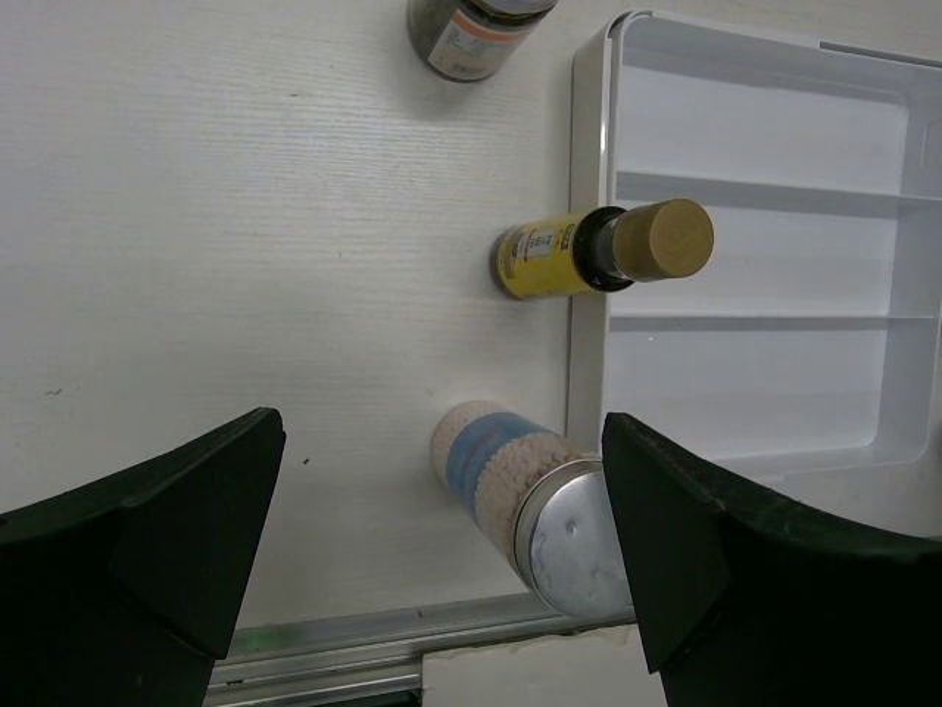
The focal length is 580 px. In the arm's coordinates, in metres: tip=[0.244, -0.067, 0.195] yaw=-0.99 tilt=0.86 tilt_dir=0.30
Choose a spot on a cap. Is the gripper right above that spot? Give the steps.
Cap: at (567, 551)
Where the gripper would land: (352, 367)
Offset right in the picture ≈ 0.057 m
Offset up in the picture ≈ -0.055 m
Picture right, in the arm's axes = (cos(yaw), sin(yaw)) = (cos(-0.99), sin(-0.99)) = (0.549, -0.836)
Picture up, in the arm's axes = (-sin(yaw), cos(yaw)) = (0.836, 0.549)
Move = offset right × picture right + offset up × picture up = 0.057 × (0.549, -0.836) + (-0.055) × (0.836, 0.549) = (-0.015, -0.078) m
Target = tip + move = (0.244, -0.067) + (-0.015, -0.078) = (0.229, -0.145) m
Distance to move = √((-0.015)² + (-0.078)²) = 0.079 m
Lined up (within 0.02 m)? 0.079 ≥ 0.02, so no
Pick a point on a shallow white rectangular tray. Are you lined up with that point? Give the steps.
Shallow white rectangular tray: at (783, 361)
Where the gripper would land: (352, 367)
Offset right in the picture ≈ 0.300 m
Offset up in the picture ≈ -0.002 m
Picture right, in the arm's axes = (cos(yaw), sin(yaw)) = (cos(-0.99), sin(-0.99)) = (0.549, -0.836)
Picture up, in the arm's axes = (-sin(yaw), cos(yaw)) = (0.836, 0.549)
Move = offset right × picture right + offset up × picture up = 0.300 × (0.549, -0.836) + (-0.002) × (0.836, 0.549) = (0.163, -0.252) m
Target = tip + move = (0.244, -0.067) + (0.163, -0.252) = (0.407, -0.319) m
Distance to move = √(0.163² + (-0.252)²) = 0.300 m
Lined up (within 0.02 m)? 0.300 ≥ 0.02, so no
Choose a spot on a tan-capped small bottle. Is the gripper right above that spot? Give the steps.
Tan-capped small bottle: at (607, 249)
Where the gripper would land: (352, 367)
Offset right in the picture ≈ 0.086 m
Offset up in the picture ≈ 0.054 m
Picture right, in the arm's axes = (cos(yaw), sin(yaw)) = (cos(-0.99), sin(-0.99)) = (0.549, -0.836)
Picture up, in the arm's axes = (-sin(yaw), cos(yaw)) = (0.836, 0.549)
Move = offset right × picture right + offset up × picture up = 0.086 × (0.549, -0.836) + 0.054 × (0.836, 0.549) = (0.092, -0.042) m
Target = tip + move = (0.244, -0.067) + (0.092, -0.042) = (0.336, -0.109) m
Distance to move = √(0.092² + (-0.042)²) = 0.101 m
Lined up (within 0.02 m)? 0.101 ≥ 0.02, so no
